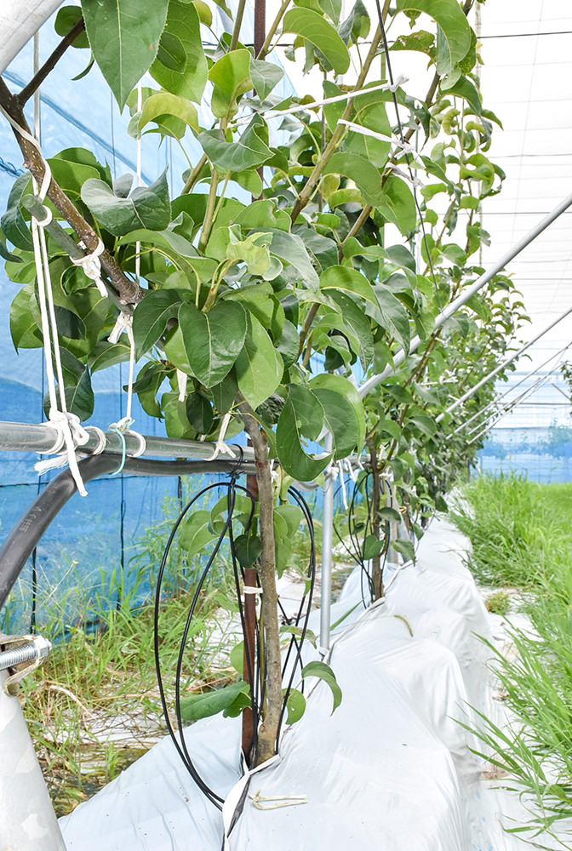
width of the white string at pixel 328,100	6 millimeters
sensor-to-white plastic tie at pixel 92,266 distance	955 millimeters
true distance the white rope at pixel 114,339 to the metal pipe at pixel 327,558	955 millimeters
